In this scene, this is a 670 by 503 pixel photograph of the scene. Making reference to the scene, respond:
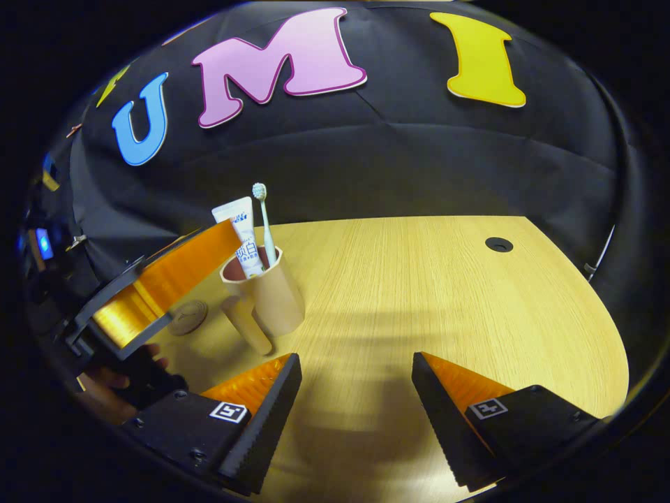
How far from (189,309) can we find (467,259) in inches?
18.56

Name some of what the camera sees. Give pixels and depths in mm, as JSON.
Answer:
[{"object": "small round brown disc", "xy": [188, 316], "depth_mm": 308}, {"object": "cup", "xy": [269, 293], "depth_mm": 210}]

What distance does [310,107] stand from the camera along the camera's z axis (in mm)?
336

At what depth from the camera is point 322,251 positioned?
40.6cm

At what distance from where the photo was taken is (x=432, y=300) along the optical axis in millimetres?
244

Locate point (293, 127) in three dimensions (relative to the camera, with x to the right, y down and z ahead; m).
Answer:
(-0.086, -0.274, 0.372)

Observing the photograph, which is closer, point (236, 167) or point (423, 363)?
point (423, 363)

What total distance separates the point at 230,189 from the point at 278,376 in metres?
0.534

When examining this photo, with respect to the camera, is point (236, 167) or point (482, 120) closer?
point (482, 120)

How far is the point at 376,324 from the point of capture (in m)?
0.233

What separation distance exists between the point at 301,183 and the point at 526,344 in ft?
1.655

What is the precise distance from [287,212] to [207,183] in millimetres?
244

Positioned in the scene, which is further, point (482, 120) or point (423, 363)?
point (482, 120)

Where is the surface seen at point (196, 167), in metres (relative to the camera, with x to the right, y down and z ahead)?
(-0.362, -0.246, 0.460)

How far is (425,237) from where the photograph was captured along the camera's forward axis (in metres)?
0.380

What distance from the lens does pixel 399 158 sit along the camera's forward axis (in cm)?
38.7

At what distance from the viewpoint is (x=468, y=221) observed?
407 mm

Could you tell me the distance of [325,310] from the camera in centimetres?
27.1
